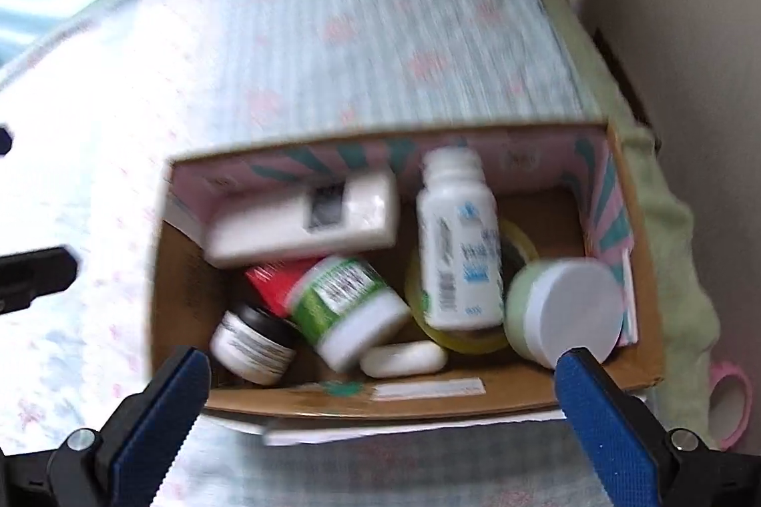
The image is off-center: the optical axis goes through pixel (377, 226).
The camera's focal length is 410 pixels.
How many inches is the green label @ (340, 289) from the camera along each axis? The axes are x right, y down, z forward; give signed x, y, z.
-1.0, 1.3, 10.0
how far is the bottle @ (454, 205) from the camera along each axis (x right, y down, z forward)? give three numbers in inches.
1.7, -0.7, 9.3
